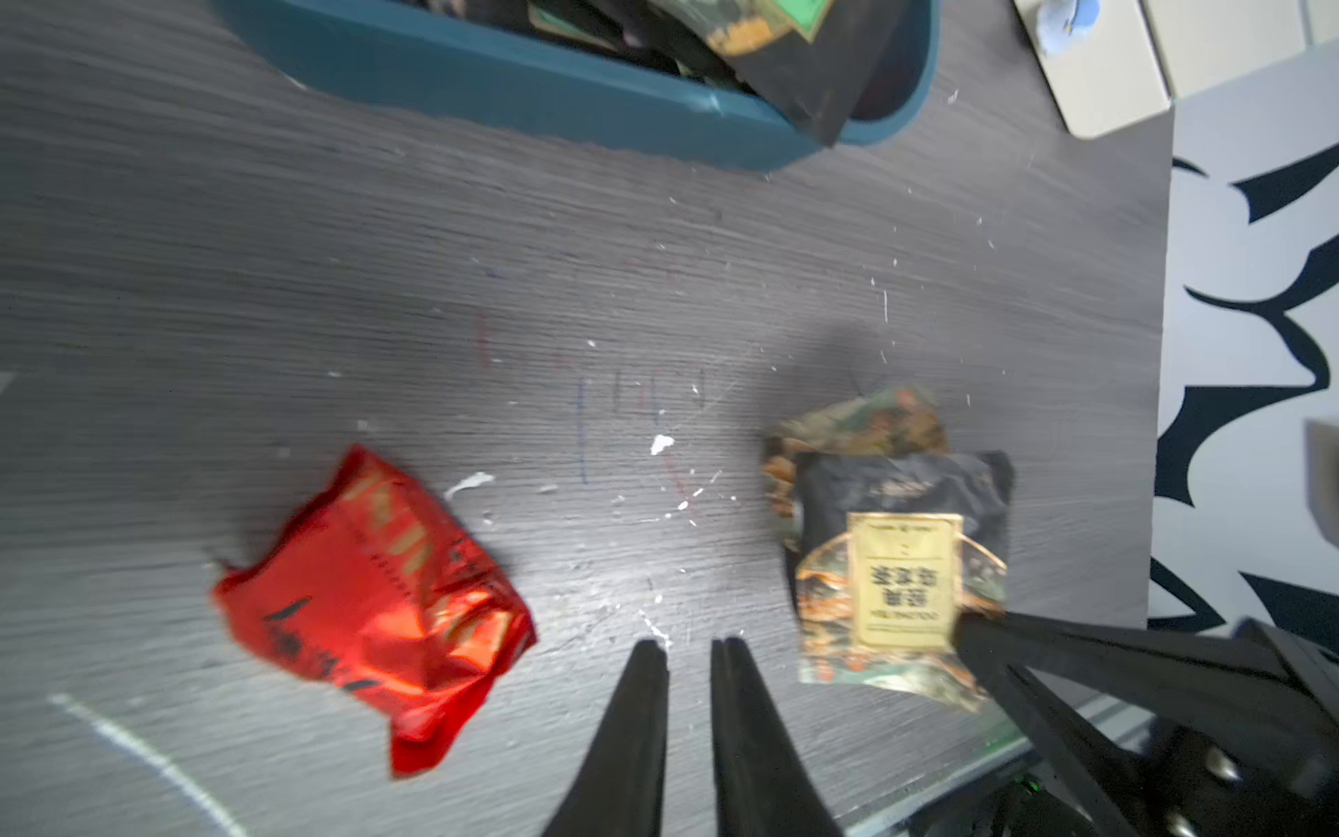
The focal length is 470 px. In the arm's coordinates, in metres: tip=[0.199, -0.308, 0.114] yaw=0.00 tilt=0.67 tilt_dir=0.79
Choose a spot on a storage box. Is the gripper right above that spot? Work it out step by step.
Storage box: pixel (507, 78)
Spot straight below the gripper: (553, 544)
Error right in the picture ≈ -0.024 m
Error up in the picture ≈ 0.133 m
Picture right, in the arm's axes = (cos(yaw), sin(yaw)) = (cos(0.00), sin(0.00)) = (1.000, 0.000)
Picture up, in the arm's axes = (-sin(yaw), cos(yaw)) = (0.000, 1.000)
Move = error right · picture right + error up · picture up = -0.024 · (1.000, 0.000) + 0.133 · (0.000, 1.000) = (-0.024, 0.133) m
Goal = tip + move = (0.199, -0.308) + (-0.024, 0.133) = (0.175, -0.175) m
Distance to move = √((-0.024)² + 0.133²) = 0.135 m
Lined up (within 0.02 m)? 0.135 ≥ 0.02, so no
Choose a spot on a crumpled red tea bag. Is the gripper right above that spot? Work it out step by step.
Crumpled red tea bag: pixel (378, 601)
Spot straight below the gripper: (553, 544)
Error right in the picture ≈ -0.056 m
Error up in the picture ≈ 0.000 m
Picture right, in the arm's axes = (cos(yaw), sin(yaw)) = (cos(0.00), sin(0.00)) = (1.000, 0.000)
Picture up, in the arm's axes = (-sin(yaw), cos(yaw)) = (0.000, 1.000)
Move = error right · picture right + error up · picture up = -0.056 · (1.000, 0.000) + 0.000 · (0.000, 1.000) = (-0.056, 0.000) m
Goal = tip + move = (0.199, -0.308) + (-0.056, 0.000) = (0.143, -0.308) m
Distance to move = √((-0.056)² + 0.000²) = 0.056 m
Lined up (within 0.02 m)? 0.056 ≥ 0.02, so no
